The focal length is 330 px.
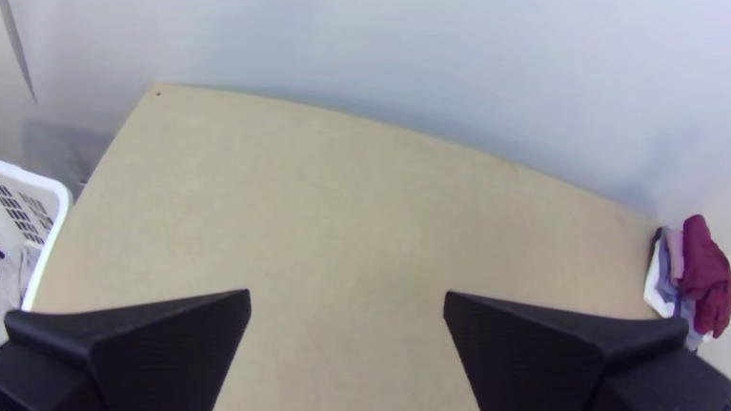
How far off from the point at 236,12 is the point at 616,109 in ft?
2.034

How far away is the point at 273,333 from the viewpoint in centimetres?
28.9

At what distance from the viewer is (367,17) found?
36.9 centimetres

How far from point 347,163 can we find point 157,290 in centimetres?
27.6

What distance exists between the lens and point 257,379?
26.1 cm

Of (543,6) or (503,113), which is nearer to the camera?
(543,6)

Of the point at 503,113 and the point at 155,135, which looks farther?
the point at 503,113

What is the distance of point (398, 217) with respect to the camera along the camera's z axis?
398mm

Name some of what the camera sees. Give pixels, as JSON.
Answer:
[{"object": "white basket", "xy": [56, 201]}]

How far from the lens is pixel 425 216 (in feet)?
1.344

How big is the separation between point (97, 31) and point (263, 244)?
0.445 meters

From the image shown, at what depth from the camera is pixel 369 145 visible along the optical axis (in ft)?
1.488

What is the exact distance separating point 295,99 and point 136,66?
10.94 inches

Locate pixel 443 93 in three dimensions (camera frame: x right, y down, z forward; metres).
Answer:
(0.118, -0.166, 0.463)

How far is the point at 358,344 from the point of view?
304 millimetres

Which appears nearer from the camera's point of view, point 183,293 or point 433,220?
point 183,293

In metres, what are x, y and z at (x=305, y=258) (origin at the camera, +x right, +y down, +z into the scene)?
(-0.063, 0.056, 0.341)

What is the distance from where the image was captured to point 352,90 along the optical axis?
464mm
